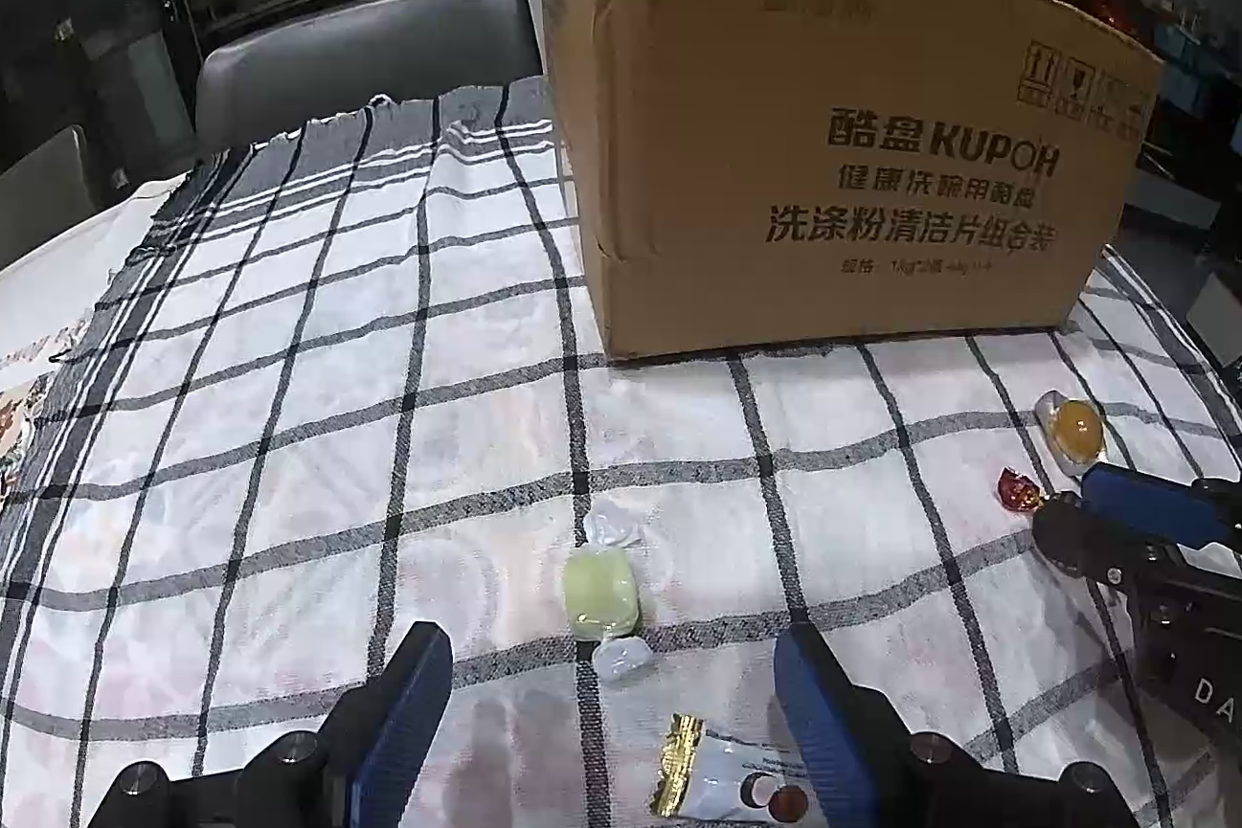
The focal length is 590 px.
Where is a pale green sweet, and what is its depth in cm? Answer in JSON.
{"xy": [596, 580], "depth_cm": 15.6}
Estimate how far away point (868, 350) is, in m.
0.220
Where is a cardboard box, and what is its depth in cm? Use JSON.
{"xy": [813, 130], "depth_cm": 14.1}
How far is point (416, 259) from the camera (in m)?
0.265
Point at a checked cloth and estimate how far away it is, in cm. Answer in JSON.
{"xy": [340, 412], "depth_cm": 20.7}
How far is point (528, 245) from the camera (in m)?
0.266
